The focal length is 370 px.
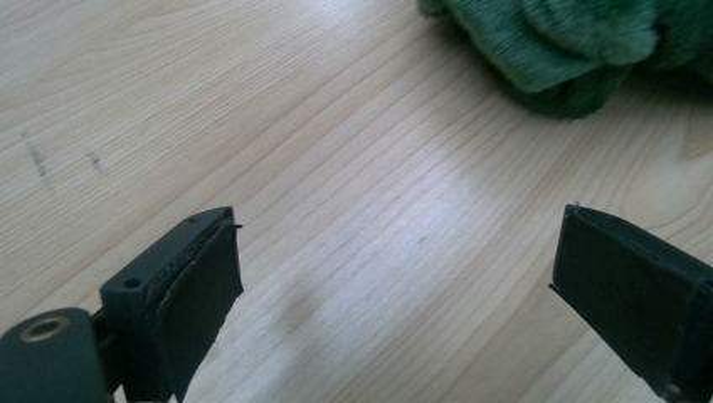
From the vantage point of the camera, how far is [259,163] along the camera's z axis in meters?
0.155

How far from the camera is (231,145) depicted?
0.160m

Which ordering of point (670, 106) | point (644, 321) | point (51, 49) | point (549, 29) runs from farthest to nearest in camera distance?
point (51, 49) > point (670, 106) > point (549, 29) > point (644, 321)

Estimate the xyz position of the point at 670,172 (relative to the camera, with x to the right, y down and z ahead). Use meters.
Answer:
(0.124, -0.012, 0.144)

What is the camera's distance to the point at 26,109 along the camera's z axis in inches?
6.88

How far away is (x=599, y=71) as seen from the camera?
13.7 cm

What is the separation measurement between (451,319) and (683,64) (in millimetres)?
140

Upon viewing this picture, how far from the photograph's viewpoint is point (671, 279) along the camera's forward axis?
0.202 ft

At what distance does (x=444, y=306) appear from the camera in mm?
129

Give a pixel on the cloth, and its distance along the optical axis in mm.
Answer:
[580,51], 131 mm

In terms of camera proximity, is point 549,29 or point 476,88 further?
point 476,88

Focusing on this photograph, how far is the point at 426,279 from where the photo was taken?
13.3 centimetres

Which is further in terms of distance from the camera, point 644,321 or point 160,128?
point 160,128

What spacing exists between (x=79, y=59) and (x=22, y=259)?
0.104 m

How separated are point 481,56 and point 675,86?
0.084 meters

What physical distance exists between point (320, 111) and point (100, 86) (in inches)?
4.40

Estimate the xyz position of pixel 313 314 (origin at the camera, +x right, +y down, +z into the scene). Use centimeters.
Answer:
(-1.5, 4.1, 13.1)

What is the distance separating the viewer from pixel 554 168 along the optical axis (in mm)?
147
